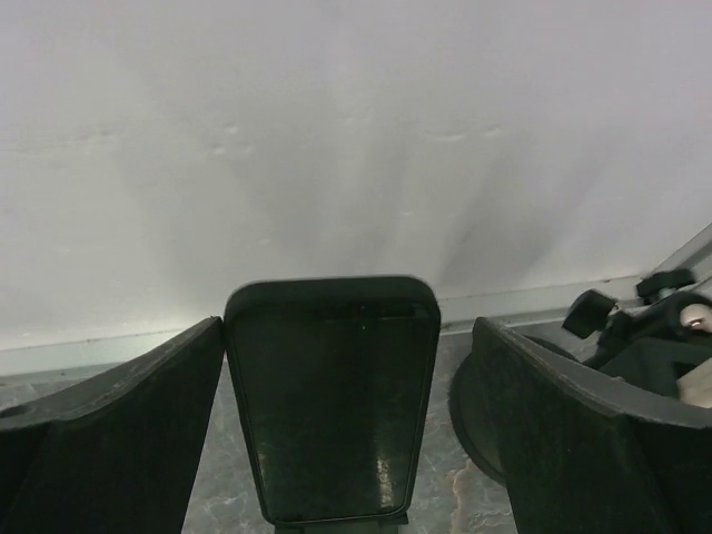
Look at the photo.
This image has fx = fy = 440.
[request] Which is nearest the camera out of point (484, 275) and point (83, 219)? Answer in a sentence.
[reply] Point (83, 219) is closer to the camera.
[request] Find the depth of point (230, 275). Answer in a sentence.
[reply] Its depth is about 30.2 cm.
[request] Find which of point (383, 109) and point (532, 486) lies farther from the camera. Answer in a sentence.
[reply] The farther one is point (383, 109).
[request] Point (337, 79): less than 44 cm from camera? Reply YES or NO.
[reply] YES
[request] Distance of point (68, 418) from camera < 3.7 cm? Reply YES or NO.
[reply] NO
